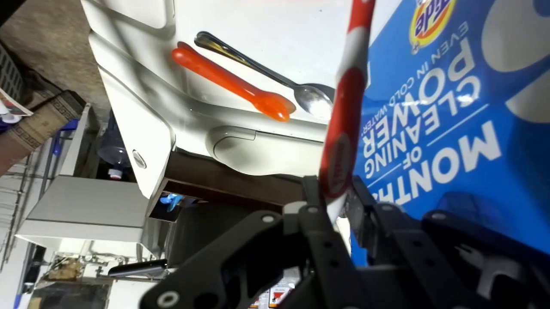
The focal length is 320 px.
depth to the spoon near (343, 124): 5.6 in
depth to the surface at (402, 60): 9.4 in
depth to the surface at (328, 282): 3.2 in
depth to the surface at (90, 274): 76.9 in
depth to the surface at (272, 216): 4.8 in
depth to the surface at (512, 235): 5.2 in
